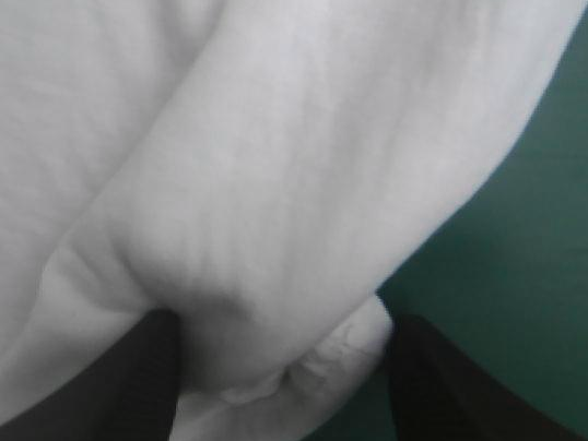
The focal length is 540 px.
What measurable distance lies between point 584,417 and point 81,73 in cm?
14.3

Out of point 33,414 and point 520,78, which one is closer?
point 33,414

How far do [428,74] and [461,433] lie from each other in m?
0.066

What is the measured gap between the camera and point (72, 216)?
0.118 m

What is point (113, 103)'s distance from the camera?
111 millimetres

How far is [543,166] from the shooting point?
11.8cm

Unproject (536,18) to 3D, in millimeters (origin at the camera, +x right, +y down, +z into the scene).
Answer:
(46, -39, 105)

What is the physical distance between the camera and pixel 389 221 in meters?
0.111

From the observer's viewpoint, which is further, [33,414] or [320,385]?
[320,385]

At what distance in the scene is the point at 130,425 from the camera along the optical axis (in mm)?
89

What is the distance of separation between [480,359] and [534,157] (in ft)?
0.163

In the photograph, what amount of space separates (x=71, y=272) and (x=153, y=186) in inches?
1.08

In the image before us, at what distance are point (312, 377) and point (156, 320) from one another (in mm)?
38

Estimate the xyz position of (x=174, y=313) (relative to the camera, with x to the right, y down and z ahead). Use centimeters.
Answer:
(-2.6, 2.0, 11.8)

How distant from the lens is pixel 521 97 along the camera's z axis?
11.1 centimetres

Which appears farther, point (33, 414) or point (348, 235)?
point (348, 235)

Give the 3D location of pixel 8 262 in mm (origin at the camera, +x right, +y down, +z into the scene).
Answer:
(-63, 9, 119)

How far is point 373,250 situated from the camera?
11.2 centimetres

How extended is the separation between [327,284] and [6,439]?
0.063m

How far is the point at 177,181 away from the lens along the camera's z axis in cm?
11.3

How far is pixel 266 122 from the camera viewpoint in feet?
0.368
